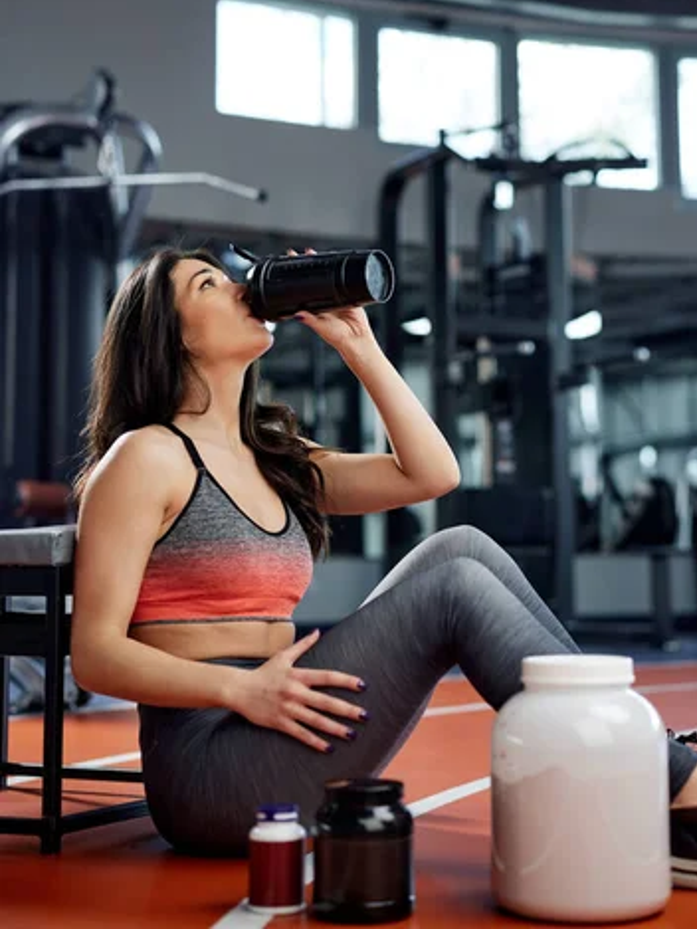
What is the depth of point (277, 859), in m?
1.91
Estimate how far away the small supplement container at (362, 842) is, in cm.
187.9
